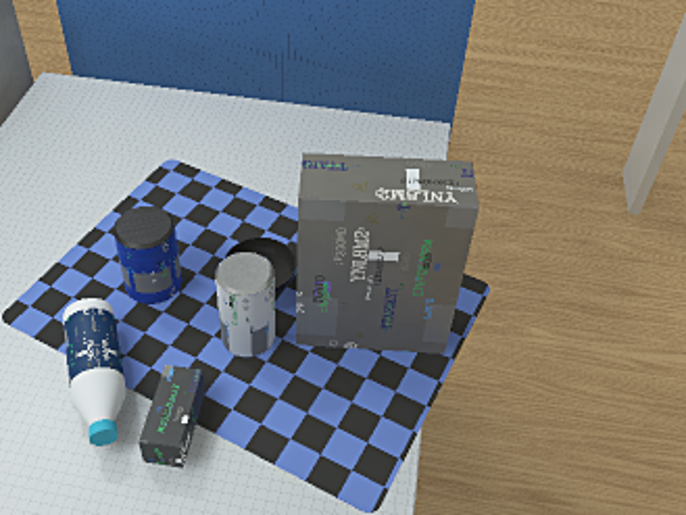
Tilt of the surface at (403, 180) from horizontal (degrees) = 0
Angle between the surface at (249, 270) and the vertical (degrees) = 90
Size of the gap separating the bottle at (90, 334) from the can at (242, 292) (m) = 0.120
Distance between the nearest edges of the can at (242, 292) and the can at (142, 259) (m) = 0.083
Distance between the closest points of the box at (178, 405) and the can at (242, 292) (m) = 0.058
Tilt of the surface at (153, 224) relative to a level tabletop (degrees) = 0
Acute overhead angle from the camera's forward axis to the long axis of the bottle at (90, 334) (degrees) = 21
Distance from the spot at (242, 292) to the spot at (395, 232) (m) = 0.182
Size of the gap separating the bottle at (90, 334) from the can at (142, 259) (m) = 0.040
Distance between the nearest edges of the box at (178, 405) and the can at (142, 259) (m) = 0.124
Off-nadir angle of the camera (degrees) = 43
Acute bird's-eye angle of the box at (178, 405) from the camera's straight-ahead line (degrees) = 4
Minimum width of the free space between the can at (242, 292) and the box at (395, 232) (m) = 0.026
